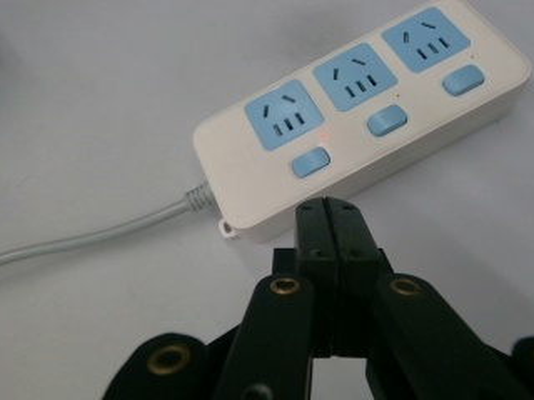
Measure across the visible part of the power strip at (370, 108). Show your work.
Real size: about 16.3 cm
Edge pixels: (214, 191), (503, 38)
Size in pixels = sqrt((503 - 214)^2 + (191 - 38)^2) = 327 px
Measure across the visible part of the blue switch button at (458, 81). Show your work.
Real size: about 1.7 cm
Edge pixels: (446, 88), (479, 72)
Size in pixels = sqrt((479 - 446)^2 + (88 - 72)^2) = 37 px
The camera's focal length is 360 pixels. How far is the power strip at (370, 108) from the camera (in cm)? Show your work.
Distance = focal length * real size / size in pixels = 360 * 16.3 / 327 = 17.9 cm
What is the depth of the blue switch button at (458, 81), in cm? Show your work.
Distance = focal length * real size / size in pixels = 360 * 1.7 / 37 = 16.5 cm
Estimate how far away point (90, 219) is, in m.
0.23
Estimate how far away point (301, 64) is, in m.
0.24
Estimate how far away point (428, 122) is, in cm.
17.2
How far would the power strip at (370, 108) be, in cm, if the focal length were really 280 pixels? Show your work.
Distance = focal length * real size / size in pixels = 280 * 16.3 / 327 = 14.0 cm
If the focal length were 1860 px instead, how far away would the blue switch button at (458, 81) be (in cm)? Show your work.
Distance = focal length * real size / size in pixels = 1860 * 1.7 / 37 = 85.5 cm
